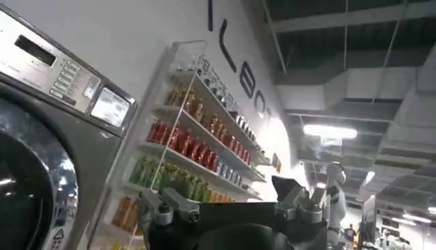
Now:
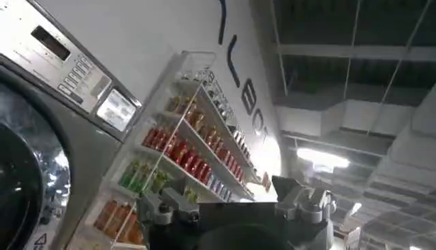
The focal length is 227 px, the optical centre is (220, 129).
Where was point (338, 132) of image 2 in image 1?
[342, 104]
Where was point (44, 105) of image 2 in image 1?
[40, 111]
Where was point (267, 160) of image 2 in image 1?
[274, 141]
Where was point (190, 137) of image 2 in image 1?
[192, 127]
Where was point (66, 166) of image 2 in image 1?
[72, 169]
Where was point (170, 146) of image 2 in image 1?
[173, 138]
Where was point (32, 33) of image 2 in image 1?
[15, 43]
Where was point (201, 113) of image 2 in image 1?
[200, 103]
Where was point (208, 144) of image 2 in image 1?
[211, 132]
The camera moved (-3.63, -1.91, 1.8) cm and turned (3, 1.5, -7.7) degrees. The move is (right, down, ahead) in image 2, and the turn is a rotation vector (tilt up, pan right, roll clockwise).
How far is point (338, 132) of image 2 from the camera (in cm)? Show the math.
In image 1: (342, 104)
Lens distortion: small
Without the rotation = (342, 104) rotated by (-3, -1.5, 7.7) degrees = (336, 132)
Parallax in x = 336 - 338 = -2 px, too small to triangulate
Estimated depth: about 556.9 cm
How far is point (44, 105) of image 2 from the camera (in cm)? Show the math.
In image 1: (40, 111)
Lens distortion: small
Without the rotation = (40, 111) rotated by (-3, -1.5, 7.7) degrees = (35, 98)
Parallax in x = 35 - 44 = -9 px, too small to triangulate
Estimated depth: about 47.2 cm
